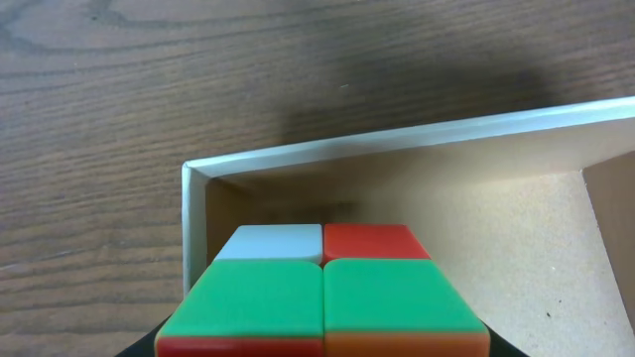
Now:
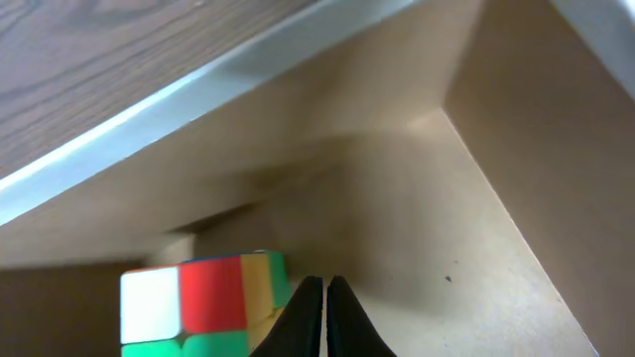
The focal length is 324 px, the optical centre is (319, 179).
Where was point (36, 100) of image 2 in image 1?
[179, 37]
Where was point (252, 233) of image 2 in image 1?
[371, 219]
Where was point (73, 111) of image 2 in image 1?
[216, 58]
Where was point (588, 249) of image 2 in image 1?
out of view
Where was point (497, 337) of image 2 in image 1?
out of view
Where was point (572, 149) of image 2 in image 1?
out of view
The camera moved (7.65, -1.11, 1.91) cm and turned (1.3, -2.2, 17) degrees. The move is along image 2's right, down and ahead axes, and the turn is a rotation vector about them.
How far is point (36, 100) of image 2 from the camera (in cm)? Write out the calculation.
In image 1: (179, 37)
Lens distortion: small
Corrected for the turn = (179, 37) rotated by (-1.3, 2.2, -17) degrees = (161, 92)
Shift in x = 161 - 36 = 125 px
Pixels from centre = 161 - 319 = -158 px
Depth = (focal length · move right - pixels from centre · move ahead) / shift = (324 · 7.65 - (-158) · 1.91) / 125 = (2478.6 - (-301.78)) / 125 = 2780.38 / 125 = 22.2 cm
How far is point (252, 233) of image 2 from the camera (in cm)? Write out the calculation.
In image 1: (371, 219)
Lens distortion: small
Corrected for the turn = (371, 219) rotated by (-1.3, 2.2, -17) degrees = (394, 208)
Shift in x = 394 - 252 = 142 px
Pixels from centre = 394 - 319 = 75 px
Depth = (focal length · move right - pixels from centre · move ahead) / shift = (324 · 7.65 - 75 · 1.91) / 142 = (2478.6 - 143.25) / 142 = 2335.35 / 142 = 16.4 cm
